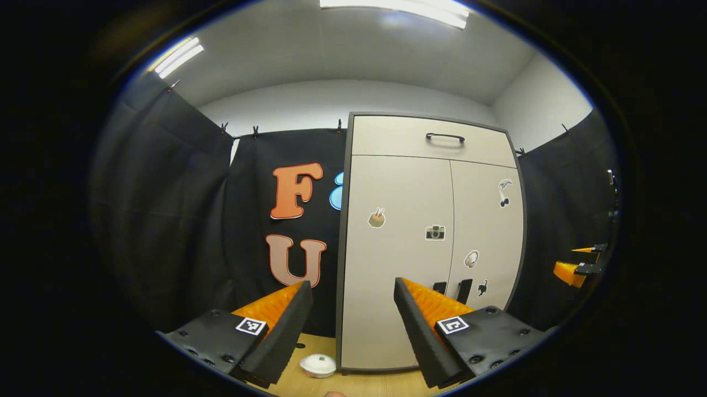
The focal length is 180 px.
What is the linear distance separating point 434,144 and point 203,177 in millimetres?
1054

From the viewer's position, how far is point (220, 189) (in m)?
0.804

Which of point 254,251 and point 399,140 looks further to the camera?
point 254,251

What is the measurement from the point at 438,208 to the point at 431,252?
13.7 centimetres

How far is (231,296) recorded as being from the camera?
635mm

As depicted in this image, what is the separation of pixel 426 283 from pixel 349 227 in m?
0.279

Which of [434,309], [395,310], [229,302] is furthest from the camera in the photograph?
[229,302]

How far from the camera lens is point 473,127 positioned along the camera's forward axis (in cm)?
46.7

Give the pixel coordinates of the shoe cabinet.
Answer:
[425, 242]

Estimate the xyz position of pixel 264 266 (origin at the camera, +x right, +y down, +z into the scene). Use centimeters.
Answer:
(-49.4, 42.0, 83.7)

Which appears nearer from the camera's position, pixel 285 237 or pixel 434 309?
pixel 434 309

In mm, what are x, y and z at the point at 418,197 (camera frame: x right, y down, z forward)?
(177, -7, 451)

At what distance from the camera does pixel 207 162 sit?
0.701 metres

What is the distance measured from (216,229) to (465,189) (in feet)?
3.664

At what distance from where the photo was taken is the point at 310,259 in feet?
2.640

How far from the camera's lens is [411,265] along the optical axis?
16.46 inches

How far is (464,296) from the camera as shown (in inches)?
13.70

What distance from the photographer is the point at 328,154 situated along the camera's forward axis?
3.127 ft
